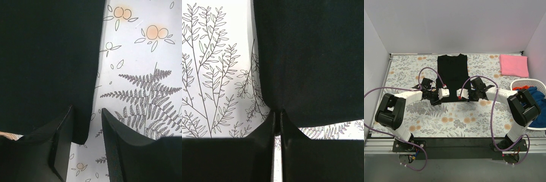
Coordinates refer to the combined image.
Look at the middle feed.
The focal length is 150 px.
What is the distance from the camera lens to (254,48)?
129mm

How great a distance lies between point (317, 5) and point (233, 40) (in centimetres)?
7.9

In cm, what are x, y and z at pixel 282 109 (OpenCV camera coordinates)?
(0.9, 1.9, 14.7)

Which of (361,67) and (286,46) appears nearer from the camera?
(286,46)

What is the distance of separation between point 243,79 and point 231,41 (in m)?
0.033

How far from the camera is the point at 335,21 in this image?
13.7 centimetres

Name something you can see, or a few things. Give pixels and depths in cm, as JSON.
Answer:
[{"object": "black shirt", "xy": [325, 57], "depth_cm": 14.9}]

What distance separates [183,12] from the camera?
0.357ft

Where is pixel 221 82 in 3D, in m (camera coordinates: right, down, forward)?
(-0.045, -0.008, 0.130)

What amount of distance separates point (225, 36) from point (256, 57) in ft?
0.096

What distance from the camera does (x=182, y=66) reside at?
0.119 m

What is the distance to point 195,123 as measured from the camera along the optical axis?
13.6 centimetres

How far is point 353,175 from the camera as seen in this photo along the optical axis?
1.13 inches

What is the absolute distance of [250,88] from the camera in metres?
0.139

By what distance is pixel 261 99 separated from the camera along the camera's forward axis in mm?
146

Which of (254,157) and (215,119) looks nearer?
(254,157)

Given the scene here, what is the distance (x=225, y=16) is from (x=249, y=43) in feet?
0.086
